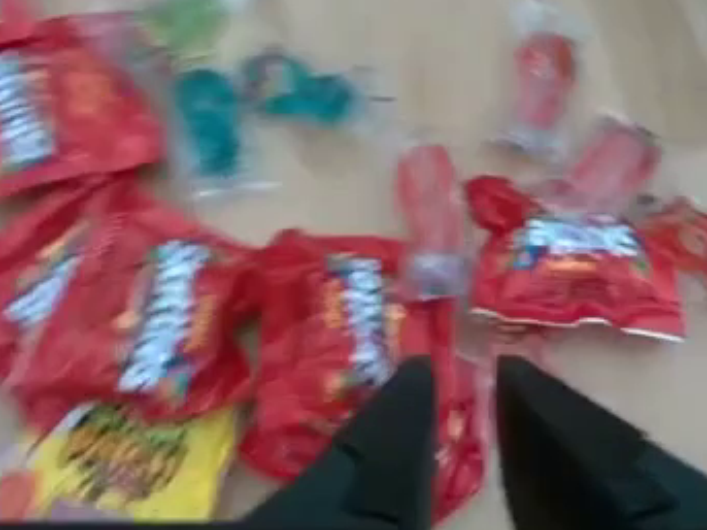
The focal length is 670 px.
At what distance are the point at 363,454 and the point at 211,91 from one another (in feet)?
0.735

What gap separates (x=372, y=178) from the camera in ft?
0.879

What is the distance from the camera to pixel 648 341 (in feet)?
0.822

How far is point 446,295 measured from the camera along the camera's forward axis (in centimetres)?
24.0

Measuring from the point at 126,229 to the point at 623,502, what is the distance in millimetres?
215

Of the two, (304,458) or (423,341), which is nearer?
(304,458)

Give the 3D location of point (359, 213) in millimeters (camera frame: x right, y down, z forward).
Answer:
(3, -20, 262)

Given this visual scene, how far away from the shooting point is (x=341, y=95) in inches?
10.79

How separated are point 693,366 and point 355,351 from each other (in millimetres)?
134

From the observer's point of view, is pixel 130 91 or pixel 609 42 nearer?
pixel 130 91

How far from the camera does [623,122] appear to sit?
27.9 cm

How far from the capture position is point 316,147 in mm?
271

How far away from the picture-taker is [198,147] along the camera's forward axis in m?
0.261

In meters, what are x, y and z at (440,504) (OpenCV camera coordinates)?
(0.029, 0.079, 0.218)

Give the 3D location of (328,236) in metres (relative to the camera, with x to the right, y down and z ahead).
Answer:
(-0.009, -0.011, 0.257)

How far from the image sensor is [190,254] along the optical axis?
9.51 inches

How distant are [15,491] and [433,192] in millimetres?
173

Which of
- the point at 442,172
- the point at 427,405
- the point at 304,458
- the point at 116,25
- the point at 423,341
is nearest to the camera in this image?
the point at 427,405

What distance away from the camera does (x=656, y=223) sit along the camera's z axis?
0.260 m

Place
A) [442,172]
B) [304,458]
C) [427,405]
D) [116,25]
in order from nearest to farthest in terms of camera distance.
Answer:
[427,405] < [304,458] < [442,172] < [116,25]

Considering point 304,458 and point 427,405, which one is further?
point 304,458

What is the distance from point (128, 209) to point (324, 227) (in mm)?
72
